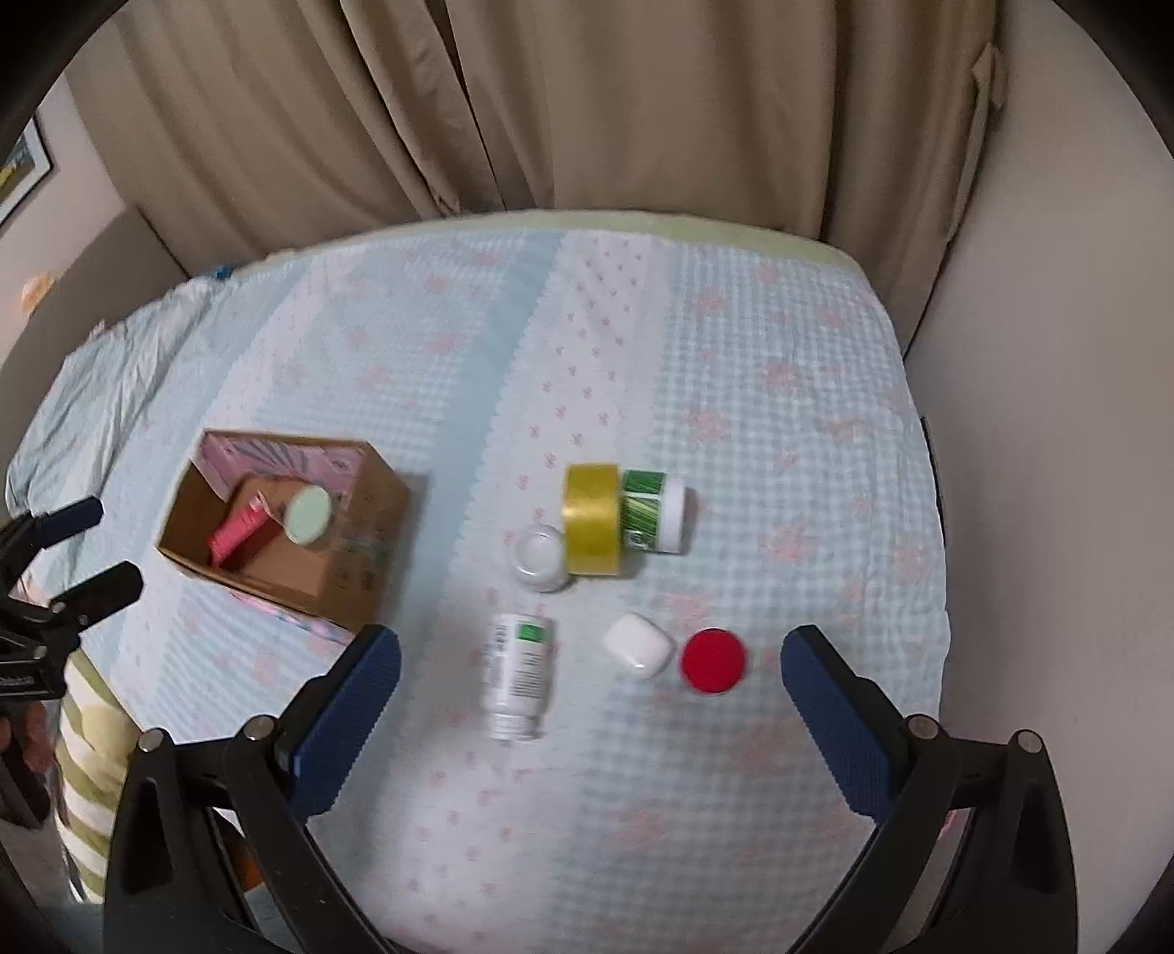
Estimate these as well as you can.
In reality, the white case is 5.9 centimeters wide.
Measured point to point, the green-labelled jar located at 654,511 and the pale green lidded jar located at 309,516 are 35.3 centimeters apart.
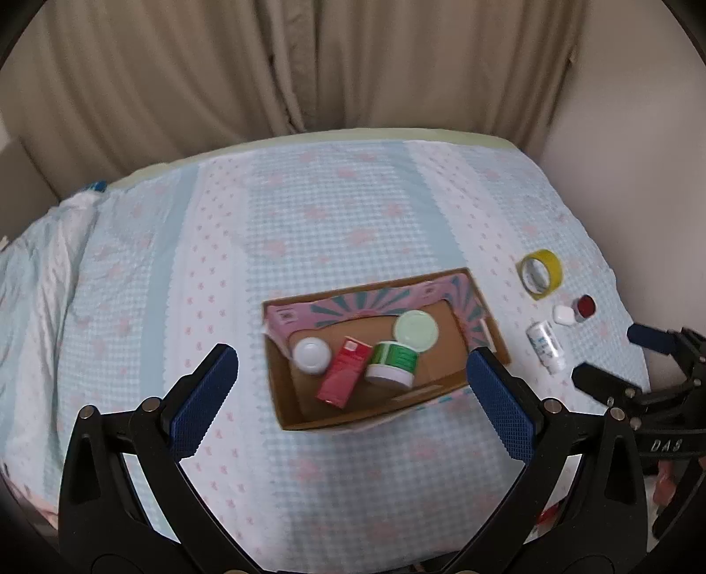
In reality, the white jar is 5.6 centimeters wide.
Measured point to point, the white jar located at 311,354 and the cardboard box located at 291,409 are 8.3 centimeters apart.
